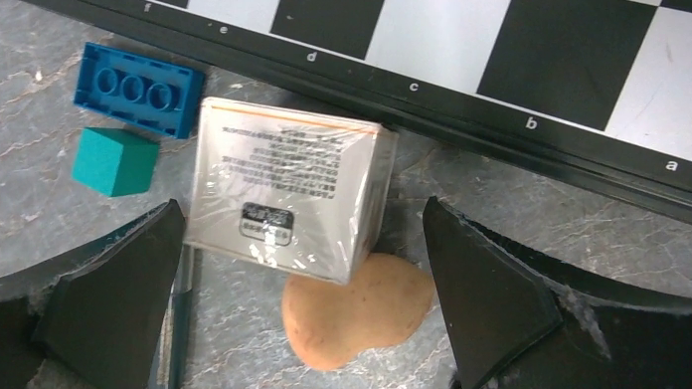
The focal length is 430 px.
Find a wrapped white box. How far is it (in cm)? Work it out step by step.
Location: (290, 186)
Edge pixels: (275, 269), (301, 111)
Size in pixels = √((301 − 275)² + (269 − 111)²) = 160 px
Physical size ≈ 4.8 cm
Distance from the camera = focal length × physical size / size in pixels = 430 × 4.8 / 160 = 12.9 cm
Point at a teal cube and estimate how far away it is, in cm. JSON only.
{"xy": [114, 161], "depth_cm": 18.9}
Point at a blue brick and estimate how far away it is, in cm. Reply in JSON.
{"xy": [138, 90], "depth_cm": 20.4}
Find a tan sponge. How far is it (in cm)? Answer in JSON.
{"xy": [360, 305], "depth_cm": 14.6}
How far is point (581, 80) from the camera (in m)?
0.119
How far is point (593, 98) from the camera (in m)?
0.118
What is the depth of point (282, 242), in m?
0.128
